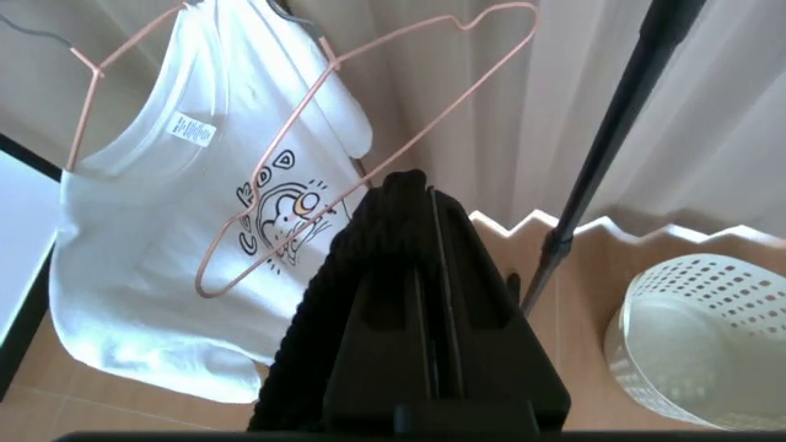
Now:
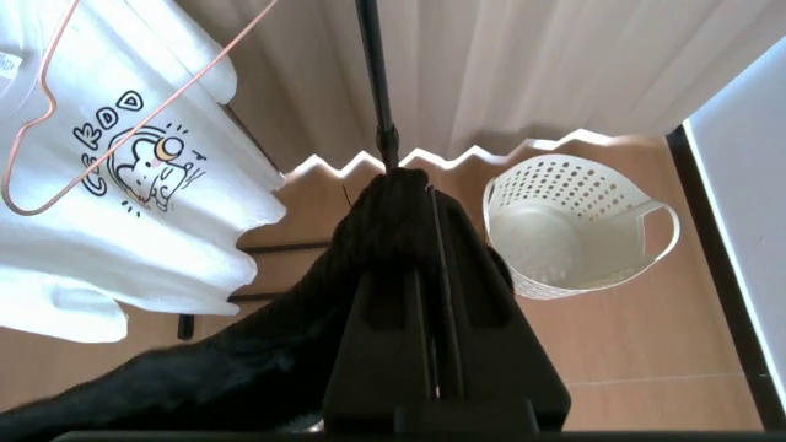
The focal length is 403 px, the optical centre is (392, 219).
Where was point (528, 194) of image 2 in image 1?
[667, 288]
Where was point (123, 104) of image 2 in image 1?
[278, 163]
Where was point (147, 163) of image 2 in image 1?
[285, 218]
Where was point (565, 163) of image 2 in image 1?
[726, 266]
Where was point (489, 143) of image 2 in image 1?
[623, 218]
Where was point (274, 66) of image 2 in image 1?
[413, 122]
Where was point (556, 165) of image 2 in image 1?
[716, 266]
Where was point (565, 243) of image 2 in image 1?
[708, 354]
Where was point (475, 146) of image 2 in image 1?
[605, 218]
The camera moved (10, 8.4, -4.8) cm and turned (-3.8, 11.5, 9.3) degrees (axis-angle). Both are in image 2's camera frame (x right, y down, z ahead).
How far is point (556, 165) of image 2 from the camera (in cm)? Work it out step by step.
Match in image 1: (716, 266)
Lens distortion: small
With the camera's turn undone = (716, 266) rotated by (3.8, -11.5, -9.3) degrees = (601, 195)
Shift in x = 601 - 556 = 45 px
Pixels from centre = 601 - 392 = 209 px
Depth = (focal length * move right - pixels from centre * move ahead) / shift = (403 * 10 - 209 * (-4.8)) / 45 = (4030 - (-1003.2)) / 45 = 5033.2 / 45 = 111.8 cm
